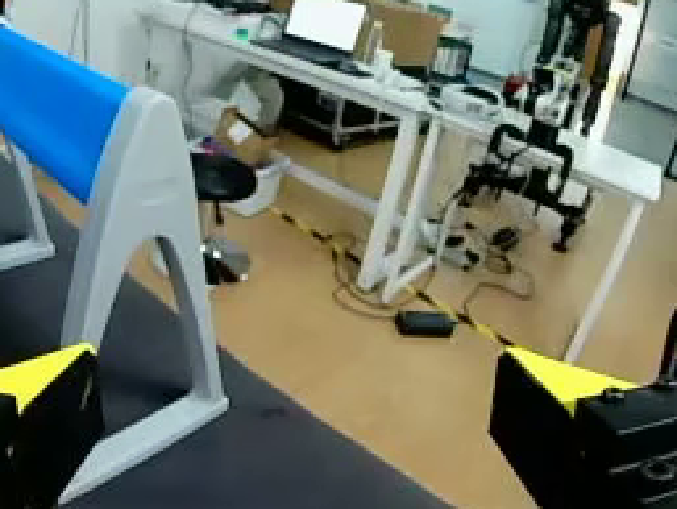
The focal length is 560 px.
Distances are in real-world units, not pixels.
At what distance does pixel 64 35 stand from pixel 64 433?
2.79 meters

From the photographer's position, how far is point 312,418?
459 mm

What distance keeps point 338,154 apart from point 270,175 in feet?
3.63

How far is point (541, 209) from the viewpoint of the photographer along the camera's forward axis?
3.28 meters

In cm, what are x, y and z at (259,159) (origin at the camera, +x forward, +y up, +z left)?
(233.2, 40.3, 33.7)

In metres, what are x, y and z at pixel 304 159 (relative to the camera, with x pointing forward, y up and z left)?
(3.212, 0.553, 0.199)

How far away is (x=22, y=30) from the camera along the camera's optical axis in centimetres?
212.7

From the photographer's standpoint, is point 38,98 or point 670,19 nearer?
point 38,98

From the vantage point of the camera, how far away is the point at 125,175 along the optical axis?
0.26m

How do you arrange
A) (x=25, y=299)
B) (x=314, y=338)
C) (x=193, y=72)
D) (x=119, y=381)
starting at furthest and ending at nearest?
(x=193, y=72)
(x=314, y=338)
(x=25, y=299)
(x=119, y=381)

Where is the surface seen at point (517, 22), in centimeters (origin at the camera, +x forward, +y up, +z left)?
(520.6, 233.4, -190.5)

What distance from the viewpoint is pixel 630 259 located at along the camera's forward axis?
2.88m

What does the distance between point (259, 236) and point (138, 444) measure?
197.4 centimetres

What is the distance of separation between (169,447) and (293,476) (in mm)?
95

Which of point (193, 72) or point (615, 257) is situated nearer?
point (615, 257)

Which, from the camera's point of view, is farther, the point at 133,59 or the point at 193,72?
the point at 193,72

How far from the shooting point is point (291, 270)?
214.6 centimetres

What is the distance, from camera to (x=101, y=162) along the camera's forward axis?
0.26 m

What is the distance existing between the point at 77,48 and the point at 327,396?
81.75 inches

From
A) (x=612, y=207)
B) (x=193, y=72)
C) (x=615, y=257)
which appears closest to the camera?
(x=615, y=257)

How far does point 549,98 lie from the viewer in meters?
1.42

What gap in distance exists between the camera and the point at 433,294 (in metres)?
2.21

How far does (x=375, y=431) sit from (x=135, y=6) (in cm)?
238.9
